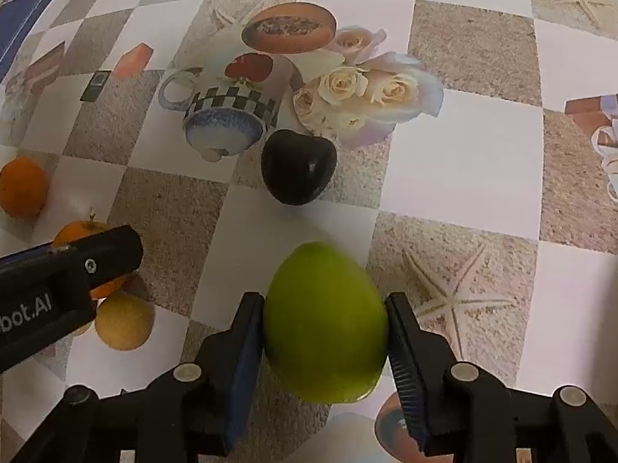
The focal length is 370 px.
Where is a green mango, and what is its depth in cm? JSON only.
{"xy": [326, 325], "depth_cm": 10.0}
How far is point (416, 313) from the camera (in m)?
0.130
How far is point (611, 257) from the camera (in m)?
0.118
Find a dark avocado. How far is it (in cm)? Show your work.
Location: (298, 167)
Opposite edges: (260, 161), (331, 177)
Size in pixels = √((331 − 260)² + (177 − 161)²) = 73 px
True size ≈ 2.8 cm
Depth = focal length × true size / size in pixels = 370 × 2.8 / 73 = 14.2 cm
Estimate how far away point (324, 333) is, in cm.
9.9
